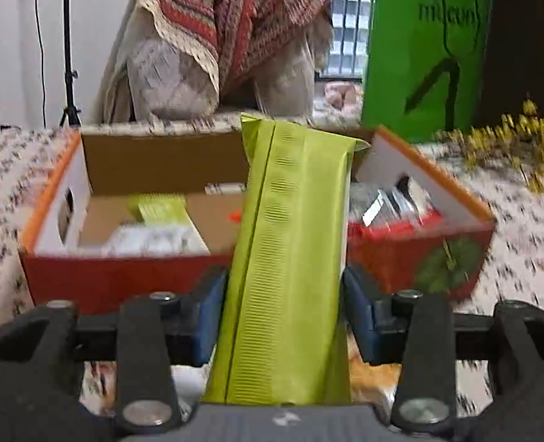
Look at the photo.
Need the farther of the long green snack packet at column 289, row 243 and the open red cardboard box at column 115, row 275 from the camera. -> My answer is the open red cardboard box.
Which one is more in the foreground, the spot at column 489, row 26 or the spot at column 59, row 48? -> The spot at column 489, row 26, by the look of it.
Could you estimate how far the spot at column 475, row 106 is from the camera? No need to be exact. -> It's roughly 69 cm from the lens.
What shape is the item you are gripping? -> It is long and narrow, roughly rectangular.
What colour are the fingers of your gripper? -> They are black.
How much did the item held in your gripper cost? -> I can't tell its price from the photo.
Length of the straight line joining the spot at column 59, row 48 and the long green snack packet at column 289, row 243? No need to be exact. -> Roughly 176 cm.
